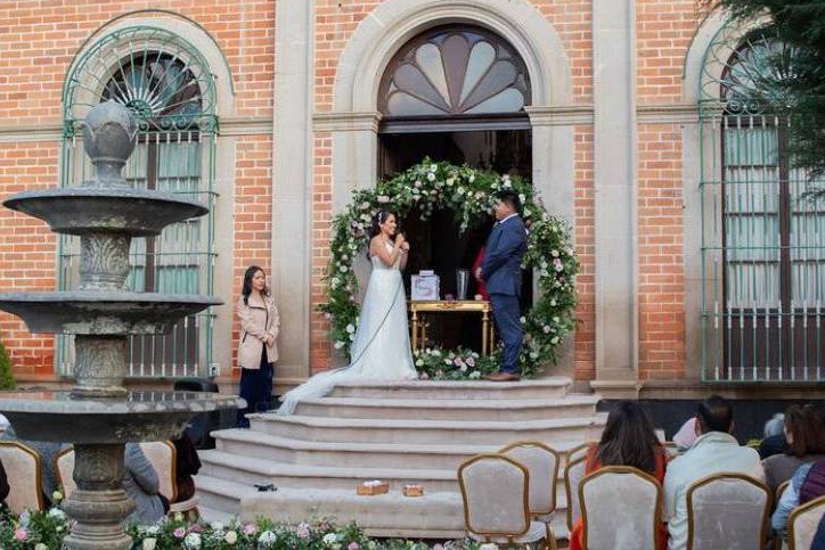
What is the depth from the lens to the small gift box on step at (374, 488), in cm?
921.5
